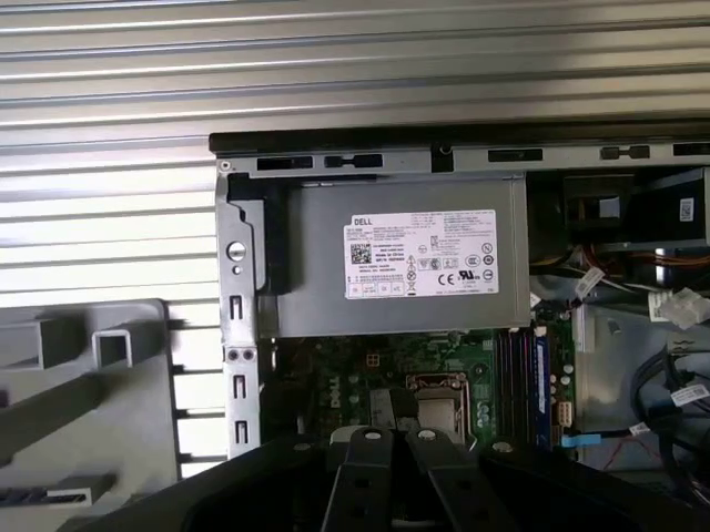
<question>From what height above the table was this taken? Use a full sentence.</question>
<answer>The camera is 38 cm above the table.</answer>
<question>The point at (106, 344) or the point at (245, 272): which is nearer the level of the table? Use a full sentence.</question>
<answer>Of the point at (106, 344) and the point at (245, 272), the point at (106, 344) is lower.</answer>
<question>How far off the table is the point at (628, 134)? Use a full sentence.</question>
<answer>The point at (628, 134) is 16 cm above the table.</answer>
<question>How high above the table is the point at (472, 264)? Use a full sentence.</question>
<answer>Measured up from the table, the point at (472, 264) is at 15 cm.</answer>
